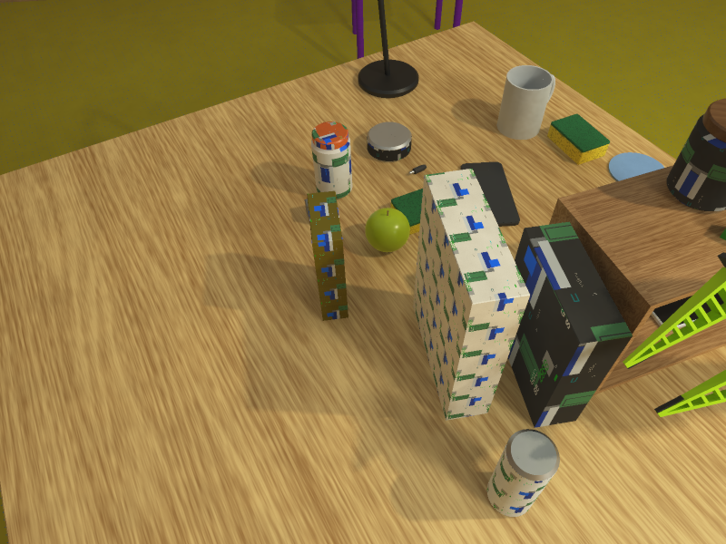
From where the picture was taken, the box at x=465, y=293 is about 53.0 cm away.
The direct distance between the can at x=388, y=141 and the sponge at x=578, y=139 works out to 35.0 cm.
Relative to the camera, the point at x=6, y=288 sits at a depth of 86.9 cm.
